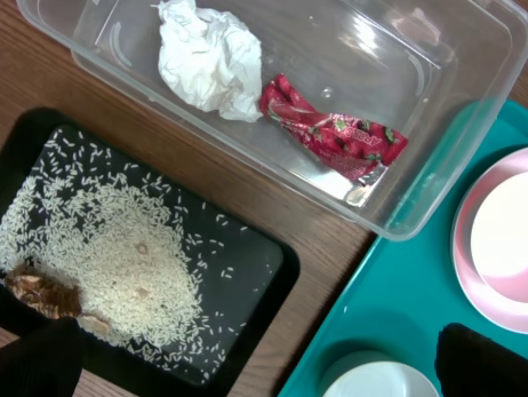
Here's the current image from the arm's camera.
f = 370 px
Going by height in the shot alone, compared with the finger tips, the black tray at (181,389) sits lower.
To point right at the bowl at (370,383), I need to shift 11.1 centimeters to the right and 25.3 centimeters down.
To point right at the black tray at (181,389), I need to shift 7.9 centimeters to the left and 24.8 centimeters down.
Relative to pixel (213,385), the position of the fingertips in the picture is higher.
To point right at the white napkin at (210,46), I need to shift 4.2 centimeters to the left and 5.7 centimeters up.
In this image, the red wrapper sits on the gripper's right.
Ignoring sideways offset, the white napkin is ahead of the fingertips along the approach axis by 26.2 centimeters.
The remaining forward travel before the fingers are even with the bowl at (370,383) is 18.7 centimeters.
